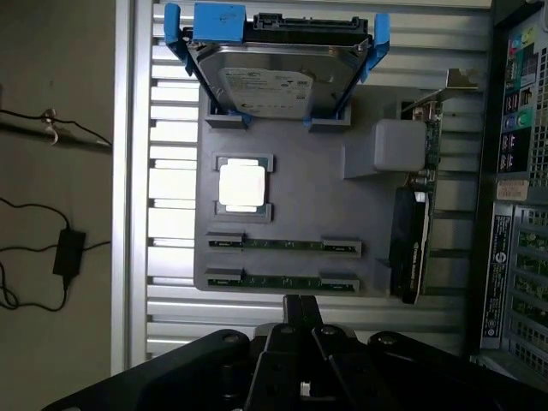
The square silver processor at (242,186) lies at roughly 31.5 cm from the camera.
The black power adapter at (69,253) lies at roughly 120.3 cm from the camera.
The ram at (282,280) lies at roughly 33.2 cm from the camera.
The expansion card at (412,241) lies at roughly 25.9 cm from the camera.
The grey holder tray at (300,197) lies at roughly 32.7 cm from the camera.
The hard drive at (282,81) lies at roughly 22.1 cm from the camera.
